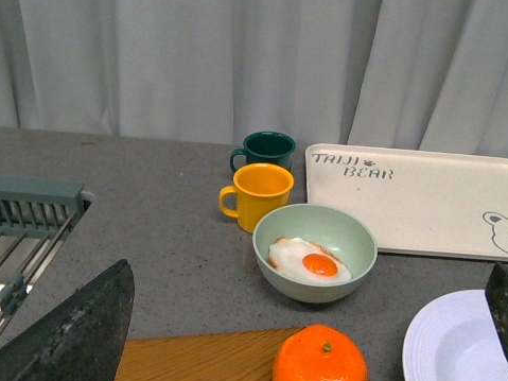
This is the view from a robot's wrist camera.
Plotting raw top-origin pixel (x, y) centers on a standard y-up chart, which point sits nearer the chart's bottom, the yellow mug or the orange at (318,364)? the yellow mug
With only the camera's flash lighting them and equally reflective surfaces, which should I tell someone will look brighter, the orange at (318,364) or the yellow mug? the orange
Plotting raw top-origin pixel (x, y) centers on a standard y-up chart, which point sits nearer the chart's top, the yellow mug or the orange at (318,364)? the orange
